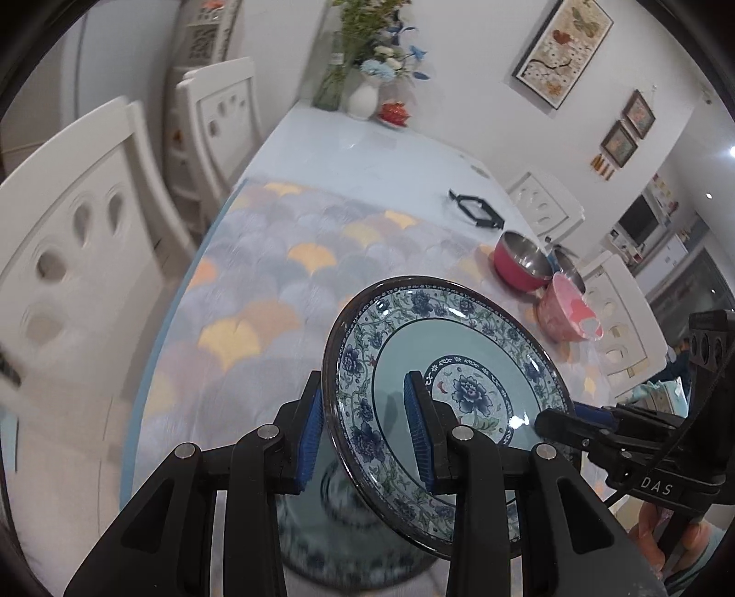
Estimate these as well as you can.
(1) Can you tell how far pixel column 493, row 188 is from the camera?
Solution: 83.1 centimetres
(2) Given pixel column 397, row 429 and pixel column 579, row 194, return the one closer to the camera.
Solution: pixel column 397, row 429
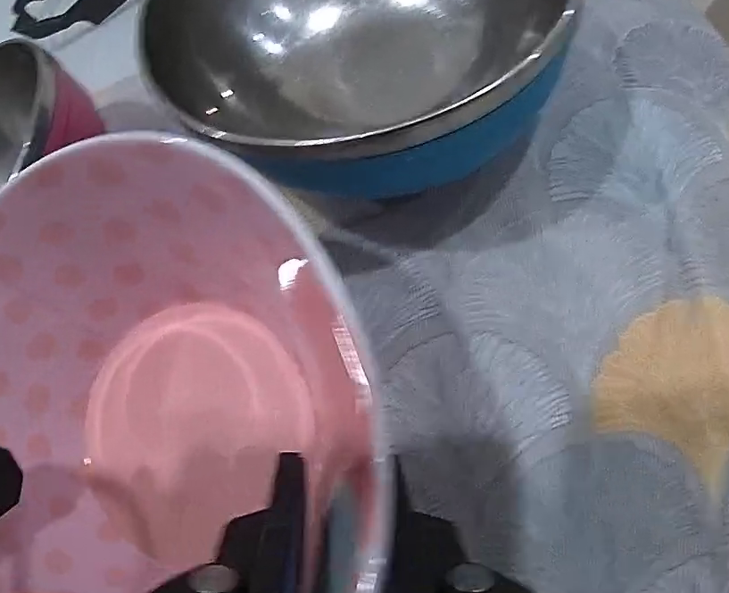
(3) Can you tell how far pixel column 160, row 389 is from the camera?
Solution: 16.2 centimetres
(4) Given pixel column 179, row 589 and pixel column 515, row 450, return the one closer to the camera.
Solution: pixel column 179, row 589
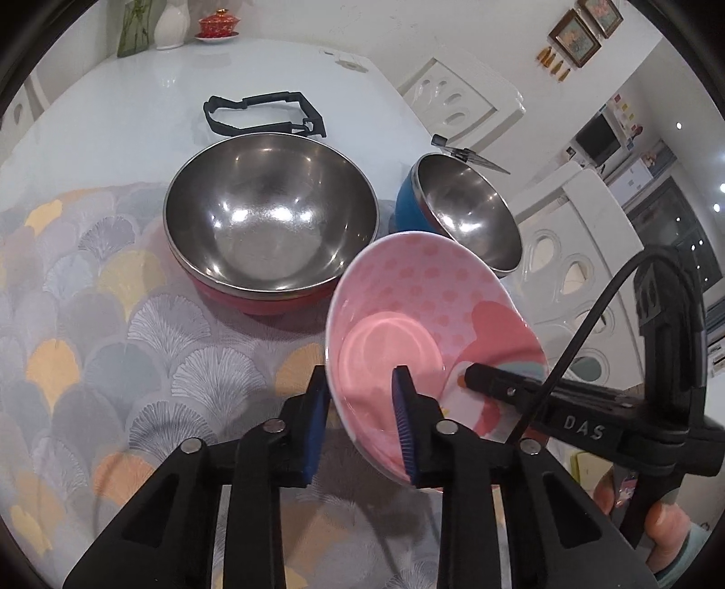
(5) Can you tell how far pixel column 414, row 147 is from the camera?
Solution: 36.8 centimetres
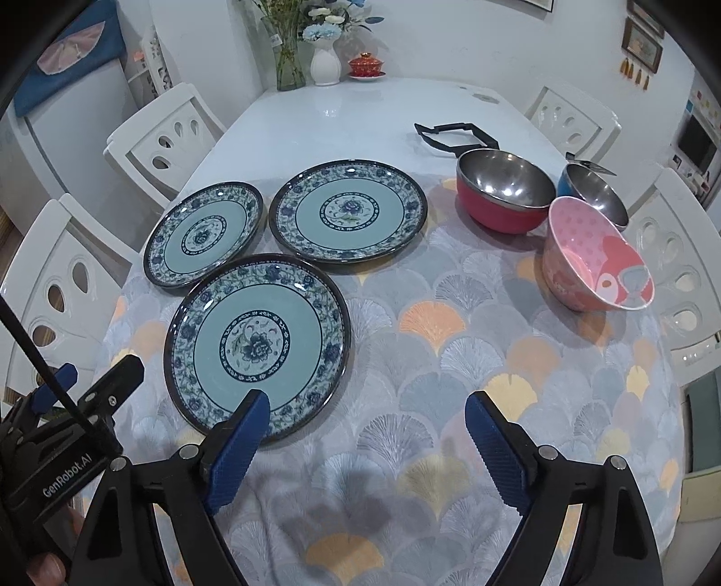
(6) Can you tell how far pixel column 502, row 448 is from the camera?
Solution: 7.7 centimetres
